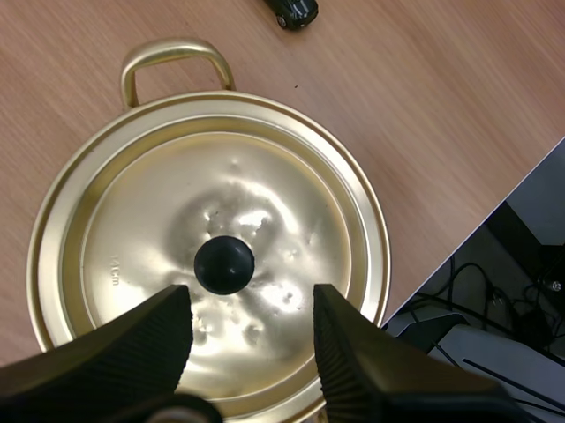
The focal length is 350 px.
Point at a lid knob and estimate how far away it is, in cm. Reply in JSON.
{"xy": [224, 264], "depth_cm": 15.4}
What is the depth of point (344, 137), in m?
0.263
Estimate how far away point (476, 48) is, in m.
0.296
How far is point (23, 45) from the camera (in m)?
0.226
